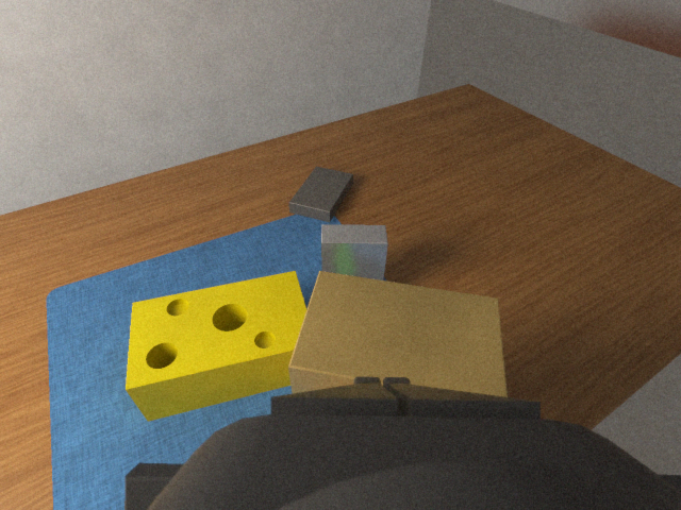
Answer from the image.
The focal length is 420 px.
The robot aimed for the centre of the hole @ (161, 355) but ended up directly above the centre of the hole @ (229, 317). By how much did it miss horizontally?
About 6 cm
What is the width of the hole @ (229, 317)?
About 3 cm
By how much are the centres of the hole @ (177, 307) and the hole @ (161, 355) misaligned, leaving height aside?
About 5 cm
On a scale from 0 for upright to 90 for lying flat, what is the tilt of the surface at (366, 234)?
About 90 degrees
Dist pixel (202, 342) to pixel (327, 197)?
About 27 cm
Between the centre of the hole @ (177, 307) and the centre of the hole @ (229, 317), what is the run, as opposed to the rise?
About 5 cm
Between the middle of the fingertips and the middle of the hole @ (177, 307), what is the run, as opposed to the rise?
About 22 cm
